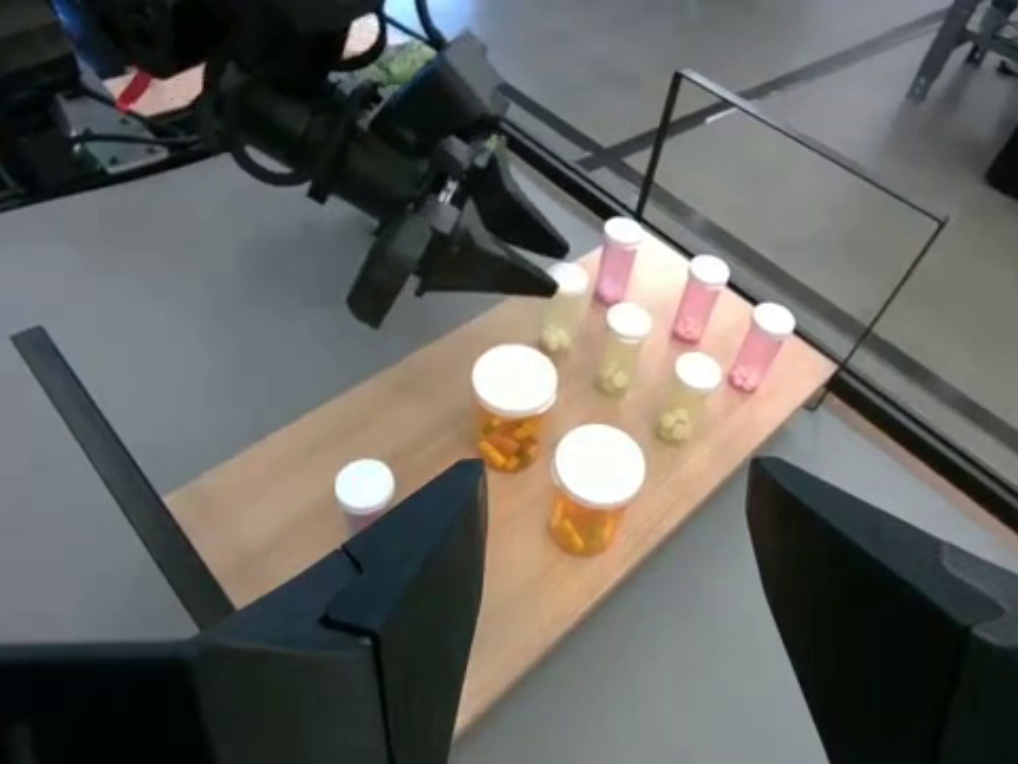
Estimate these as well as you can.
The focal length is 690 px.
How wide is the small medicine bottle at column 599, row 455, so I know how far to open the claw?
4.0 cm

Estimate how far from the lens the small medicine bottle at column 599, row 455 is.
34.0 cm

